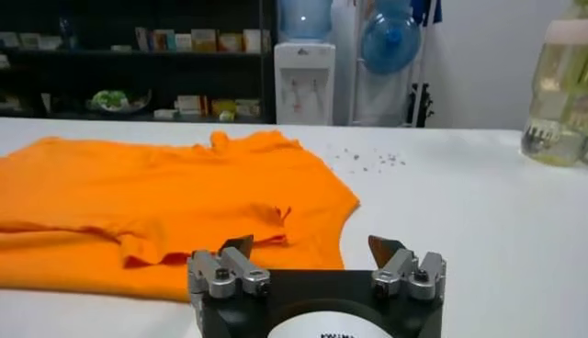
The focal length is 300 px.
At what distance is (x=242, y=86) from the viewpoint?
1.926m

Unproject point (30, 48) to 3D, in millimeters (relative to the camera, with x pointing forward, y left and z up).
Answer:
(1715, 1530, 699)

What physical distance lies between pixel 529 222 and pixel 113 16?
7.509ft

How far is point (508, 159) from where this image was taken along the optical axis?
462 mm

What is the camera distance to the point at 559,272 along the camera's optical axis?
25.3 cm

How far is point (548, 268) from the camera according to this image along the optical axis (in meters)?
0.258

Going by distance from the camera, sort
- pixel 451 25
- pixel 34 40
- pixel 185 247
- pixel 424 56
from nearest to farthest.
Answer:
pixel 185 247 < pixel 424 56 < pixel 451 25 < pixel 34 40

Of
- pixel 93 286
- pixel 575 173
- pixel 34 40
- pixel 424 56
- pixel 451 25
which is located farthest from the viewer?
pixel 34 40

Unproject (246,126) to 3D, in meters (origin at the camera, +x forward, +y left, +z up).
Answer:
(0.620, 0.105, 0.090)

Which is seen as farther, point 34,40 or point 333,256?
point 34,40

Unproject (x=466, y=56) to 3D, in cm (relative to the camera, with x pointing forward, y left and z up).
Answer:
(171.8, -97.2, 65.4)

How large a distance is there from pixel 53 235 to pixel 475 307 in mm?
377

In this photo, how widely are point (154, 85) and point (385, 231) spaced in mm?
2065

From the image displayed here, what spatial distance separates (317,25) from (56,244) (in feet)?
4.839

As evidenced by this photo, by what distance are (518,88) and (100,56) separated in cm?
259.5

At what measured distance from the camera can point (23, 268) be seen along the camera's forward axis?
0.842 feet

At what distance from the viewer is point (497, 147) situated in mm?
505

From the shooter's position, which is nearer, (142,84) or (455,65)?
(455,65)

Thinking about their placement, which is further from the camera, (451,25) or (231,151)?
(451,25)

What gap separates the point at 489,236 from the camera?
296 millimetres

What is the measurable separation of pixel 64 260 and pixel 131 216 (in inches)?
2.89

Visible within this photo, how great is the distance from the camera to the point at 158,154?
463mm

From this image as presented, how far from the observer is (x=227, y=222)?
0.313 meters
